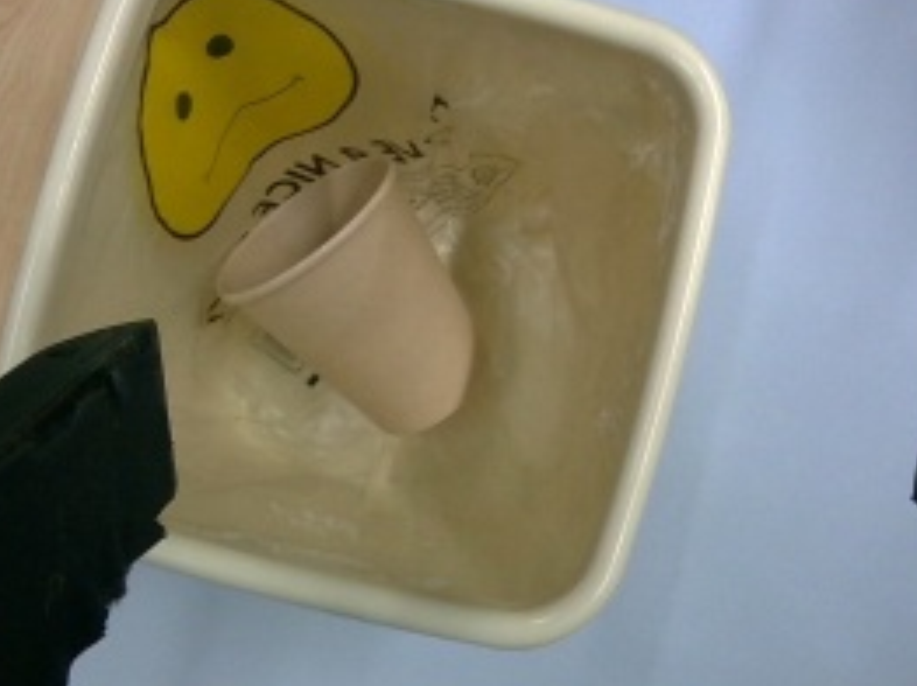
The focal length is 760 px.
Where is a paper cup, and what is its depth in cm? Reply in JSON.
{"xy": [351, 316], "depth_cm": 24.8}
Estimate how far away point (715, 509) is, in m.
0.324
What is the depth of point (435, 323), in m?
0.267
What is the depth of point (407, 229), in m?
0.258
